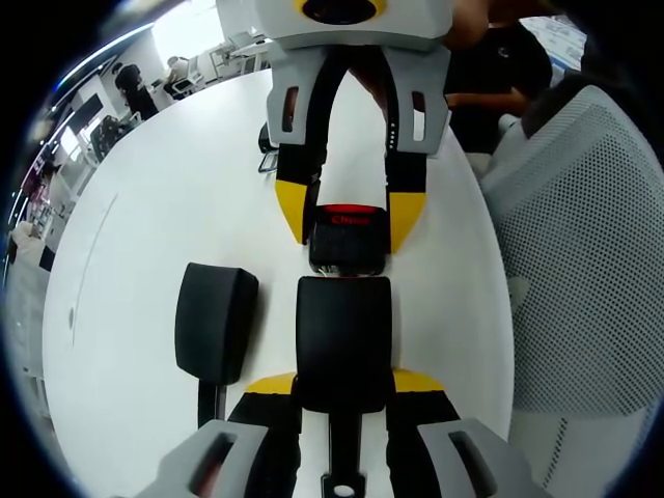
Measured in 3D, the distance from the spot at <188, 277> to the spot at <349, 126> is 22.5 cm.
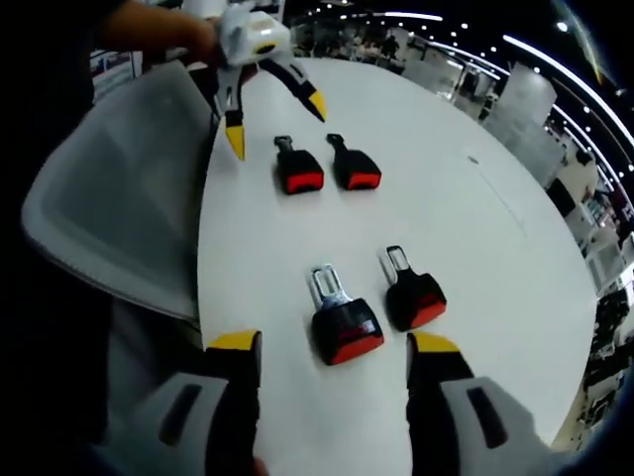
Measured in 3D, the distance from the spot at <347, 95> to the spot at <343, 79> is 29.5 cm.
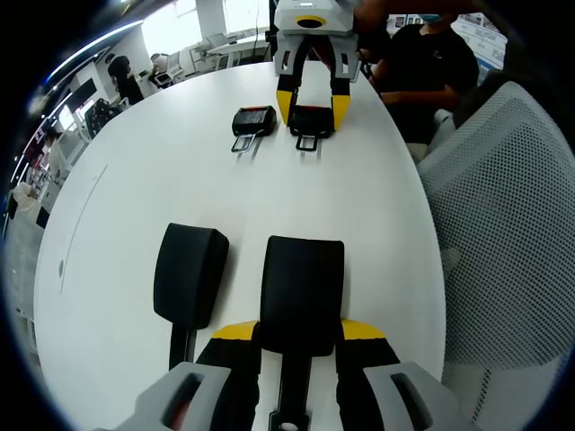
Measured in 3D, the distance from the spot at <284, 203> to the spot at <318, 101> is 20.5 cm.
